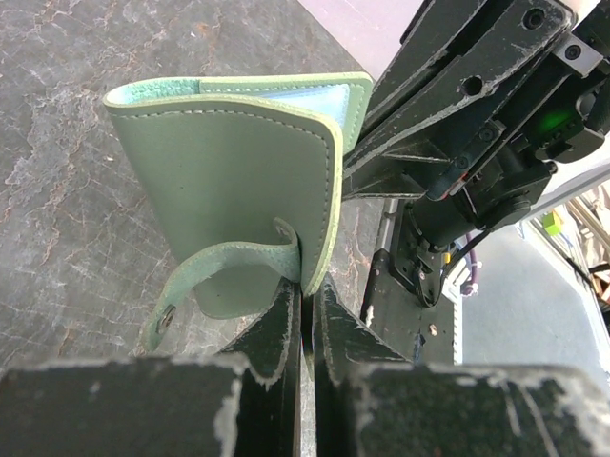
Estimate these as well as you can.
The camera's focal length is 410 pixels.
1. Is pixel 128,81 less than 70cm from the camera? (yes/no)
yes
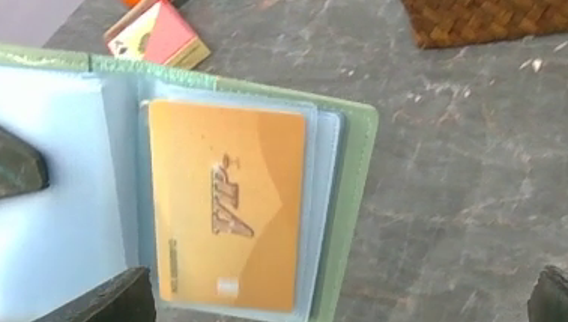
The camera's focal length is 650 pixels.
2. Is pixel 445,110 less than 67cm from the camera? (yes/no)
yes
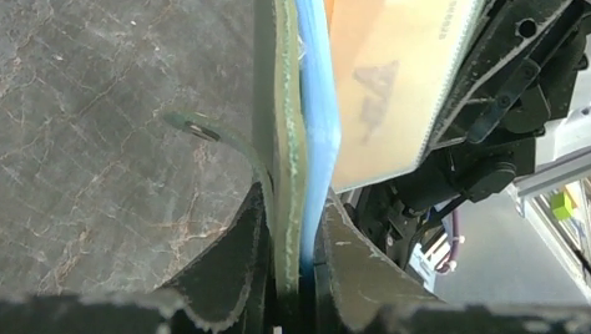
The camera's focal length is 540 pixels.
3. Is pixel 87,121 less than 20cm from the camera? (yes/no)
no
